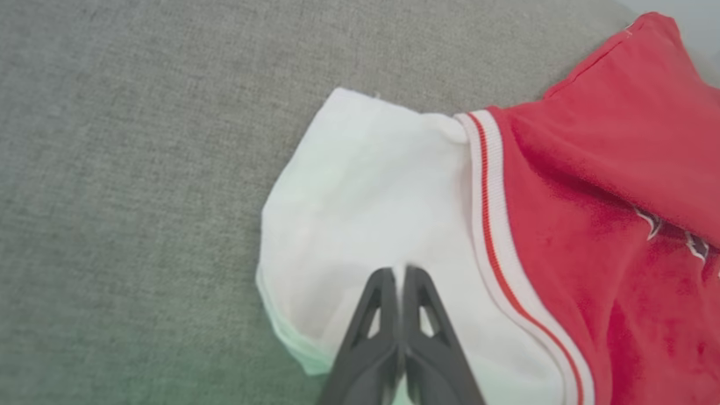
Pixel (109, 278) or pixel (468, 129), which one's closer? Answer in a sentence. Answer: I'd say pixel (109, 278).
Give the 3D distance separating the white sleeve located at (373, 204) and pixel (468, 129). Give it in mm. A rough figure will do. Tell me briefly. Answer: About 46 millimetres.
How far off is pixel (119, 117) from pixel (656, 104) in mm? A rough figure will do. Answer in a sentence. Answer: They're about 234 millimetres apart.
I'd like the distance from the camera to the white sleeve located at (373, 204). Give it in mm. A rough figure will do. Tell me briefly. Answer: 136 millimetres or so.
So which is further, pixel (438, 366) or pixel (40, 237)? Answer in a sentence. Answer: My answer is pixel (40, 237).
